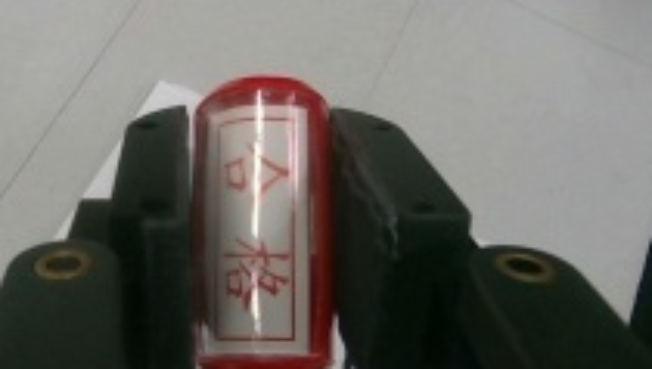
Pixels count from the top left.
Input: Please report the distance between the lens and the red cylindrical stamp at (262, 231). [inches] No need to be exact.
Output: about 4 inches
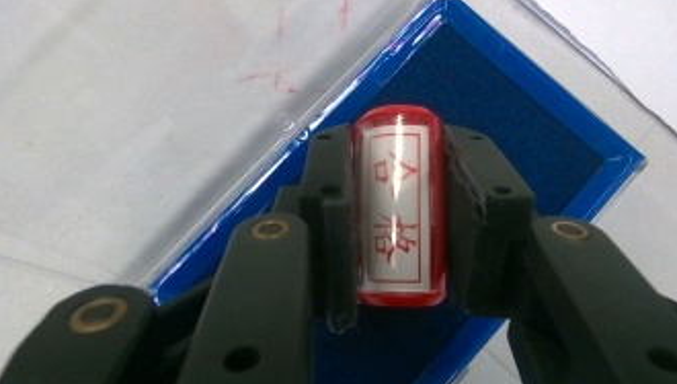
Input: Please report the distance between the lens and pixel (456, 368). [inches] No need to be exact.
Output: about 5 inches
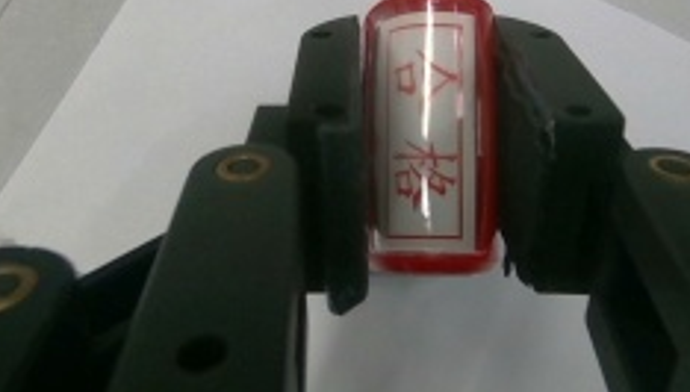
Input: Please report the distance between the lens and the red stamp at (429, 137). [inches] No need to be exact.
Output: about 4 inches
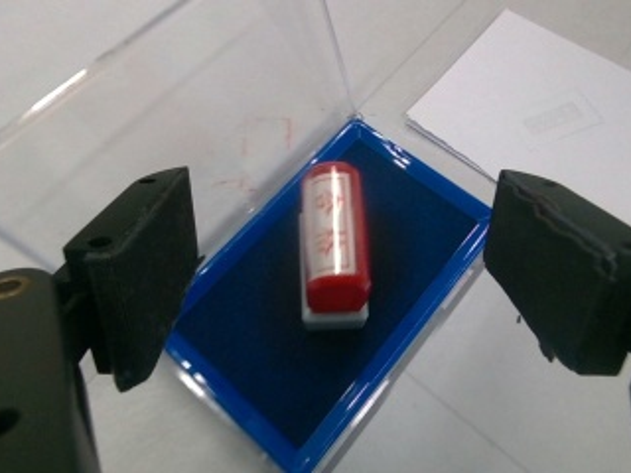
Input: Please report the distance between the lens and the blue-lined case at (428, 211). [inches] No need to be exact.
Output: about 7 inches
